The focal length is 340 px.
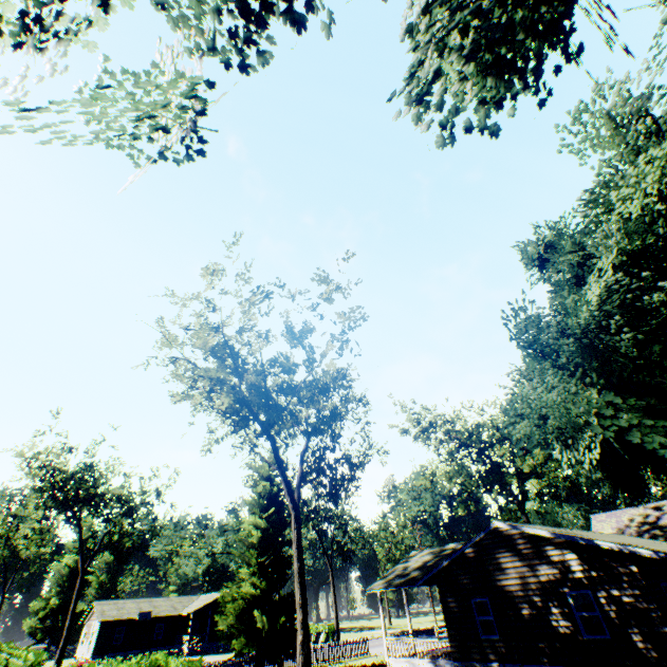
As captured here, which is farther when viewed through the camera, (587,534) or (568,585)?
(587,534)

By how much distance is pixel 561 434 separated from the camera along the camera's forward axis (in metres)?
22.5

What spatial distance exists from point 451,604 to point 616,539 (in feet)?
31.3

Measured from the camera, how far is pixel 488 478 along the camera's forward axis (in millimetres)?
40823

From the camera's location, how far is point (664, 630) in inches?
507

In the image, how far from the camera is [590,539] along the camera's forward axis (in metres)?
15.0

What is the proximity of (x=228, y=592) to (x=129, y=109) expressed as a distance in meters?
33.2

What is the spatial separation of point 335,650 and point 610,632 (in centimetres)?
2495

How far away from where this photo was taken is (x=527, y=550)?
1711 cm

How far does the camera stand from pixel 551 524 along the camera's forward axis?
79420mm

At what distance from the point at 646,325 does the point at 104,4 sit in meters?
21.1

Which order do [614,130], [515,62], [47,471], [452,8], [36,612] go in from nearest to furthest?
[452,8], [515,62], [614,130], [47,471], [36,612]

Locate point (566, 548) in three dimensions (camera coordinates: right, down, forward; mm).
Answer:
(10905, 10089, 15977)

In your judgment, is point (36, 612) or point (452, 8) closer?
point (452, 8)

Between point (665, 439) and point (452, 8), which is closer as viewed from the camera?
point (452, 8)

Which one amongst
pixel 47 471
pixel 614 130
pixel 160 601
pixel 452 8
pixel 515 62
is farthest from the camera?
pixel 160 601

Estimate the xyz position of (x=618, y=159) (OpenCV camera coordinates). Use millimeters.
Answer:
(14686, -8987, 17443)

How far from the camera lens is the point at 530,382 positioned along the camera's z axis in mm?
24967

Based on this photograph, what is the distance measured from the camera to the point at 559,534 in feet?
52.0

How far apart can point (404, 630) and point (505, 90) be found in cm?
6720

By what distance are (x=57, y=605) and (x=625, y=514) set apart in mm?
96630

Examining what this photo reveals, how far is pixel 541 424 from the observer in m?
23.9

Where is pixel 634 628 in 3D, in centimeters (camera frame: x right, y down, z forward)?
(1190, 1167, 1347)
